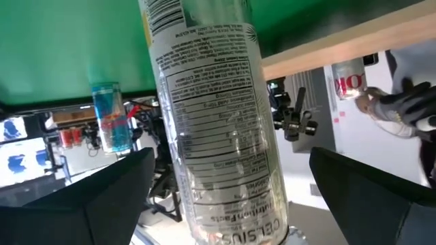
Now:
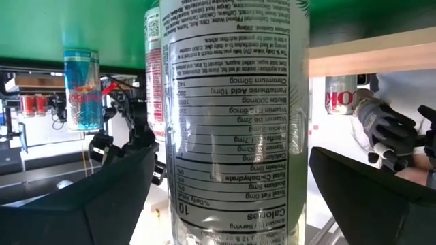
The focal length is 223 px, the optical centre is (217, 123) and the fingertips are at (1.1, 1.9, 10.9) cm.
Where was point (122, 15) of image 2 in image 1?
[133, 52]
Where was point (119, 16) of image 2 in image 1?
[131, 53]
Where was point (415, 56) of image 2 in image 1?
[393, 36]
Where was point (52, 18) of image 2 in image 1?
[77, 62]
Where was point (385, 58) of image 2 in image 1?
[368, 42]
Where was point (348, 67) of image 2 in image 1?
[349, 53]
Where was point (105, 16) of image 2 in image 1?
[120, 55]
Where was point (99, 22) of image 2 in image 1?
[116, 60]
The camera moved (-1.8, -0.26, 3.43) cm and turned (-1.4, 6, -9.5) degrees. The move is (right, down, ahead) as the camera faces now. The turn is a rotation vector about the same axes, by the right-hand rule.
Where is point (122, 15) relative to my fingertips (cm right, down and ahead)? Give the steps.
In image 1: (133, 52)
Lens distortion: small
Without the rotation = (133, 52) rotated by (1.4, -6, 9.5) degrees = (119, 27)
Disparity in y = 27 - 15 = 12 px
Pixels from centre = 27 - 123 = -96 px
Depth = (focal length * move down - pixels from centre * move ahead) / disparity = (223 * (-0.26) - (-96) * 3.43) / 12 = (-57.98 - (-329.28)) / 12 = 271.3 / 12 = 22.6 cm
Right of the camera = (x - centre x) * depth / focal length = (122 - 217) * 22.6 / 223 = -9.6 cm
Down from the camera = (y - centre y) * depth / focal length = (15 - 123) * 22.6 / 223 = -10.9 cm
From the fingertips = (right, down, depth) - fingertips = (-9.6, -10.9, 22.6) - (1.1, 1.9, 10.9) = (-10.7, -12.8, 11.7) cm
Would the fingertips close on that exact spot? no
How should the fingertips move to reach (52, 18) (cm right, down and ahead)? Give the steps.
In image 1: (77, 62)
Lens distortion: small, but the shift is too small to rely on once the turn is undone
Estimated depth ~ 23.6 cm
Right of the camera ~ -17.7 cm
Down from the camera ~ -11.3 cm
From the fingertips = (right, down, depth) - fingertips = (-17.7, -11.3, 23.6) - (1.1, 1.9, 10.9) = (-18.8, -13.2, 12.7) cm
Would the fingertips close on that exact spot? no
